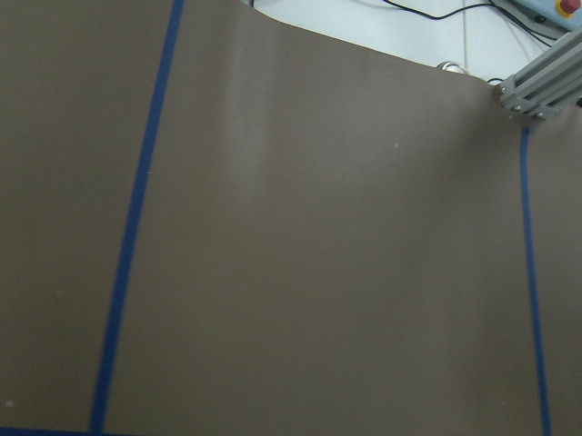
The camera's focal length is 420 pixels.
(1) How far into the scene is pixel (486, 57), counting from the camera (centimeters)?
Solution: It's 66.0 cm away.
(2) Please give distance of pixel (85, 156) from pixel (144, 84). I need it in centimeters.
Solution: They're about 8.4 cm apart.
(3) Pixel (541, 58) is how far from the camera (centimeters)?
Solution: That's 43.7 cm.
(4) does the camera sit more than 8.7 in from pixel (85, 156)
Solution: yep
